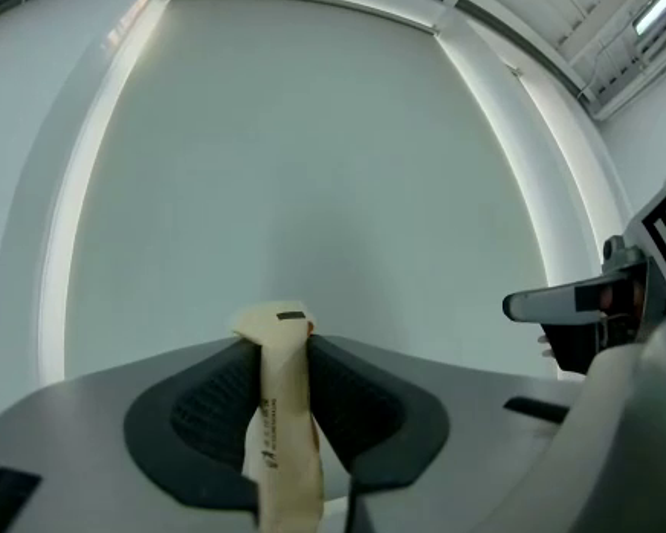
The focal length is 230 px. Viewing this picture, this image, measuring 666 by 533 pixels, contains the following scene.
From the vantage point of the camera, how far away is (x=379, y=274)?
0.570m

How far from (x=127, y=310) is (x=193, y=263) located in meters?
0.173

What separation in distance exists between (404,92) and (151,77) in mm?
939

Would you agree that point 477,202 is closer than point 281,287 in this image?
No

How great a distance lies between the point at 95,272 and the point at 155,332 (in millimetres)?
191

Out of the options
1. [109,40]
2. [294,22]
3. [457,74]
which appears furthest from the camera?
[457,74]

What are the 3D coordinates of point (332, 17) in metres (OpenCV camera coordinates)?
(0.071, -1.236, 0.775)

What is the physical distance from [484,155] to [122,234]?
4.262 ft

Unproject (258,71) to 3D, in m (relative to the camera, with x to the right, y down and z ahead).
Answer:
(-0.217, -0.636, 0.560)

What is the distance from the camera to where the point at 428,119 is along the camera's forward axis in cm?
78.2

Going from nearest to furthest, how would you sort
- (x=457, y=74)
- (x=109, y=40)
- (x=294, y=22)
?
(x=109, y=40) < (x=294, y=22) < (x=457, y=74)

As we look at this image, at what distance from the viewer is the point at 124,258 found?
1.199ft

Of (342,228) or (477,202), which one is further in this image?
(477,202)

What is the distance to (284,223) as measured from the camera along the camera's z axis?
0.506m

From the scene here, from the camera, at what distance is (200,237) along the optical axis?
1.423ft

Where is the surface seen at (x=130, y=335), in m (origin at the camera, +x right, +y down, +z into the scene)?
(-0.391, 0.158, 0.354)

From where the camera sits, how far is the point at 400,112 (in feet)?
2.407

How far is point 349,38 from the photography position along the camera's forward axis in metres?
0.760

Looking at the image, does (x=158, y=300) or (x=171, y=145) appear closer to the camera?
(x=158, y=300)

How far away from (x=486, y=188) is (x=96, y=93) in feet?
4.386

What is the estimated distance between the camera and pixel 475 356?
64.6 cm

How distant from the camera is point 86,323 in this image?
1.039 feet

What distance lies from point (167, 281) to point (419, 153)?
32.12 inches
